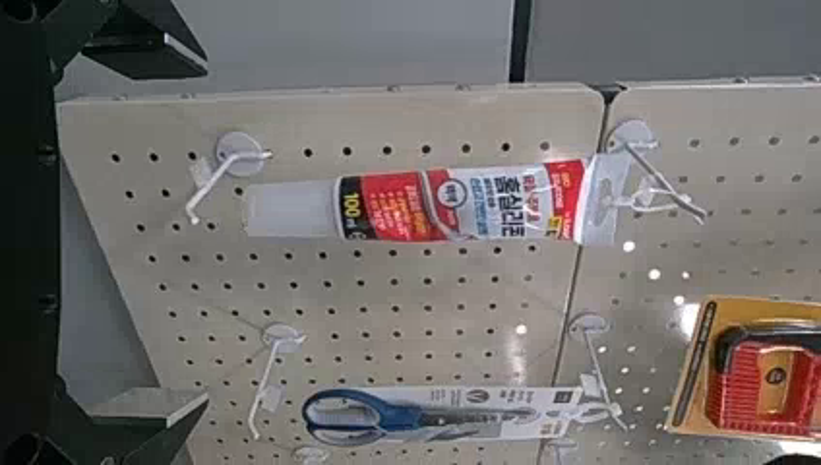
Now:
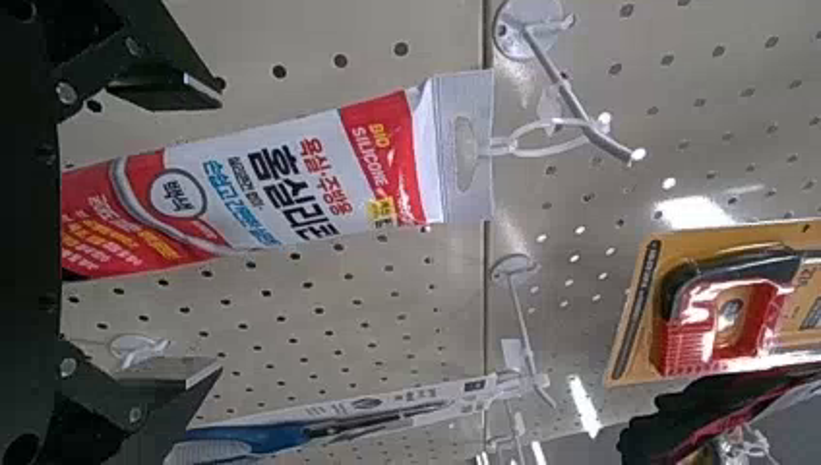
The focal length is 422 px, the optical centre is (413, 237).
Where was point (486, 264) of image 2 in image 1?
[567, 316]
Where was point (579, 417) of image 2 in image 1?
out of view
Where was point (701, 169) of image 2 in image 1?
[748, 265]
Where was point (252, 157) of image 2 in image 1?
[496, 180]
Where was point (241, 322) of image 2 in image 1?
[365, 330]
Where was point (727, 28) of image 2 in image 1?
[763, 164]
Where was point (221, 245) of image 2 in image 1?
[454, 230]
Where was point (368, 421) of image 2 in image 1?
[473, 417]
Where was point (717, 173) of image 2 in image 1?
[760, 271]
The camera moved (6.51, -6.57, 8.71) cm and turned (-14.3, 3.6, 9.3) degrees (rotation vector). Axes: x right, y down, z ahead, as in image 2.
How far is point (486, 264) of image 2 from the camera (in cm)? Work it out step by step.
In image 1: (567, 316)
Lens distortion: small
Without the rotation = (567, 316) rotated by (14.3, -3.6, -9.3) degrees = (538, 187)
Disparity in y = 187 − 264 = -77 px
Pixels from centre = 187 − 237 = -50 px
Depth = (focal length × move down − pixels from centre × move ahead) ÷ disparity = (422 × (-6.57) − (-50) × 8.71) ÷ (-77) = (-2772.54 − (-435.5)) ÷ (-77) = -2337.04 ÷ (-77) = 30.4 cm
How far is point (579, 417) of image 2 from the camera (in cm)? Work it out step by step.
In image 1: out of view, so can't triangulate
Depth by eye ≈ 54.5 cm
